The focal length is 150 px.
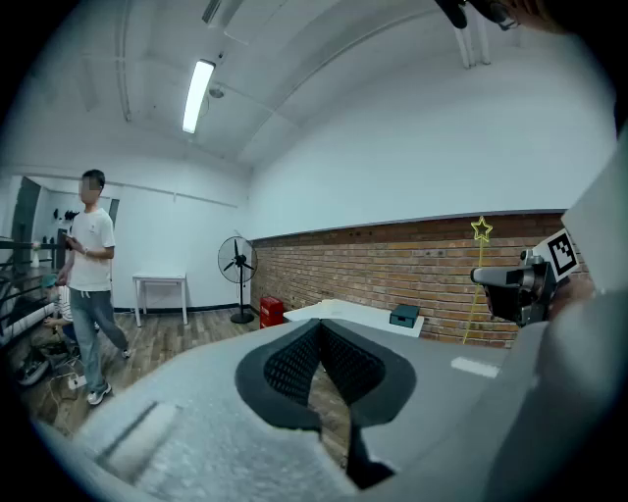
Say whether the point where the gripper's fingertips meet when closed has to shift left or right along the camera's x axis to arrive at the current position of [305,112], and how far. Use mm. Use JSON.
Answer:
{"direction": "left", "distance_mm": 150}

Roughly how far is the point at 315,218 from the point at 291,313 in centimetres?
93.1

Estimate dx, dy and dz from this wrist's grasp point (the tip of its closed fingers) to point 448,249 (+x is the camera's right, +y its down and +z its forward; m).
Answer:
(0.879, -0.050, 0.685)

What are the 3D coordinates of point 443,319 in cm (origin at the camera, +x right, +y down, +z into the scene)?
(86.2, 47.7, 76.7)

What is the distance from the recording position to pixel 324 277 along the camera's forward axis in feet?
5.02

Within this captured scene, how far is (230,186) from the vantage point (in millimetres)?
2689

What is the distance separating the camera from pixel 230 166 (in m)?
2.64

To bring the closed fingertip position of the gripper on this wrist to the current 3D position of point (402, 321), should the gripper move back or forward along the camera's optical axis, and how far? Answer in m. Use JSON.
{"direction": "forward", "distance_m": 0.656}

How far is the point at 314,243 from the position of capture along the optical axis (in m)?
1.68

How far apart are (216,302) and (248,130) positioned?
3220 mm

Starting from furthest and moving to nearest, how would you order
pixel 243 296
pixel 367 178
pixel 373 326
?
1. pixel 243 296
2. pixel 367 178
3. pixel 373 326

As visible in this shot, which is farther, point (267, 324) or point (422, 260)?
point (267, 324)

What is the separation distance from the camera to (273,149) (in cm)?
241.5

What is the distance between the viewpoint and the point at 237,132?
2026 mm

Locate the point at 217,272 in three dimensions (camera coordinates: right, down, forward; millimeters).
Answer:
(-1899, 447, 2540)

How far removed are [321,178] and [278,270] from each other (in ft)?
4.60

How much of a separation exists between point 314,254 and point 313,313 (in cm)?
75.6

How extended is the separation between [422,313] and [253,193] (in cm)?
319.0

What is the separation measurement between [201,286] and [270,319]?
5.386ft

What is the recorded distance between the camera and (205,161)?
227.6cm

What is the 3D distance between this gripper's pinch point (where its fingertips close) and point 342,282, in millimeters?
1309

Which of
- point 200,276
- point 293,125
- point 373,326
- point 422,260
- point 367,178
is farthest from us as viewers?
point 200,276

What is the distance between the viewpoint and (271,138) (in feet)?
7.00

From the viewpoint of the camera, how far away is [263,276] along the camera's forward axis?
247.5 centimetres

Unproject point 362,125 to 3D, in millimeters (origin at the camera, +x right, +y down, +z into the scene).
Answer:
(454, -1200, 1163)

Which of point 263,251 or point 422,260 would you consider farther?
point 263,251
